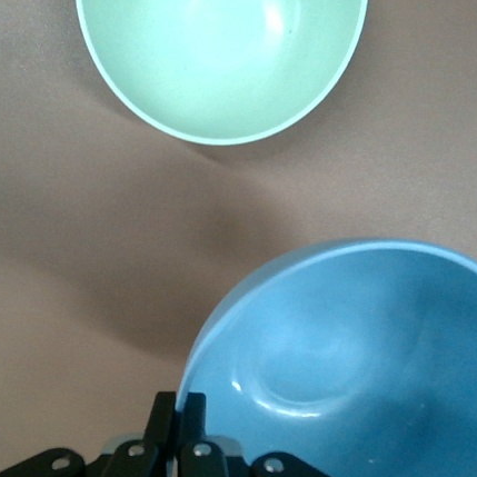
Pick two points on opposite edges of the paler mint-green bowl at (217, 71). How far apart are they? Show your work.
Physical span ≈ 11.5 cm
Edge pixels: (100, 71), (343, 71)
Span in the image = 343 − 100 = 243 px
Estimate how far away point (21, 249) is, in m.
0.282
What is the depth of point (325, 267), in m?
0.175
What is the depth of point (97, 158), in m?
0.267
